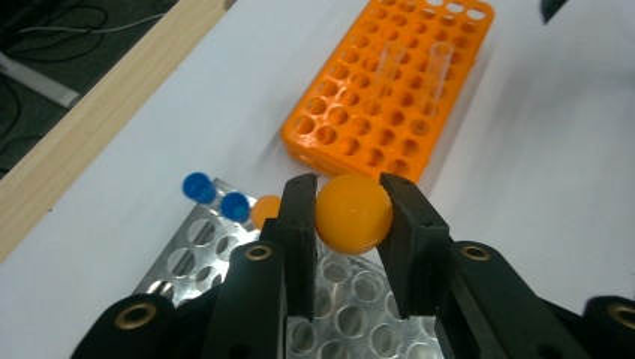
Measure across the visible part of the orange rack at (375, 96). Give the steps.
Actual size ≈ 12.4 cm
Edge pixels: (331, 55), (451, 109)
Apparent size = √((451 − 331)² + (109 − 55)²) = 132 px
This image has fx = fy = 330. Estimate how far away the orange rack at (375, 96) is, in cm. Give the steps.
Depth = focal length × actual size ÷ apparent size = 330 × 12.4 ÷ 132 = 31.0 cm
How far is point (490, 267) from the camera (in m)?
0.07
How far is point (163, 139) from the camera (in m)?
0.34
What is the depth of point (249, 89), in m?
0.37
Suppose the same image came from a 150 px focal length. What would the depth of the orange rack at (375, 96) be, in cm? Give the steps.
Depth = focal length × actual size ÷ apparent size = 150 × 12.4 ÷ 132 = 14.1 cm
